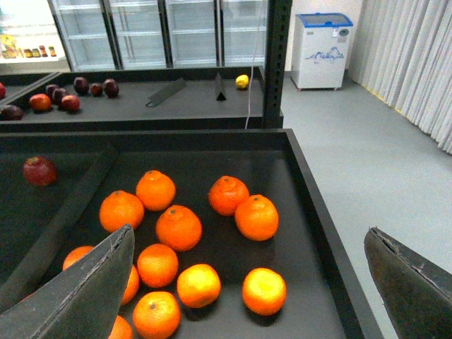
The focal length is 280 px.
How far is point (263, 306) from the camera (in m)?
0.463
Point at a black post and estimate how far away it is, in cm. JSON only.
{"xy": [275, 63], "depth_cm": 85.2}
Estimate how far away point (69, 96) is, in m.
1.230
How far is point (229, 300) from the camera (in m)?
0.509
